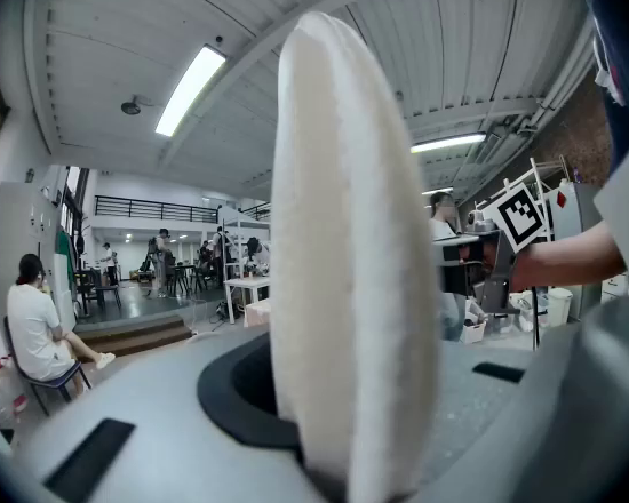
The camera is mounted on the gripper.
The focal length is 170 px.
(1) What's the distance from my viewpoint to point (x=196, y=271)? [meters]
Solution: About 4.02 meters
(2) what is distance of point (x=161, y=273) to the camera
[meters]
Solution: About 3.29 meters
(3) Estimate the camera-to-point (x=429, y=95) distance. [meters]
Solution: About 1.40 meters
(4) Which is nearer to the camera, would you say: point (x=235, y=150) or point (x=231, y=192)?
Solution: Point (x=235, y=150)
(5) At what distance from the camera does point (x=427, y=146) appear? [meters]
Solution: About 2.10 meters
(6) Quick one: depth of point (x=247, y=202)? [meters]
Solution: About 4.66 meters
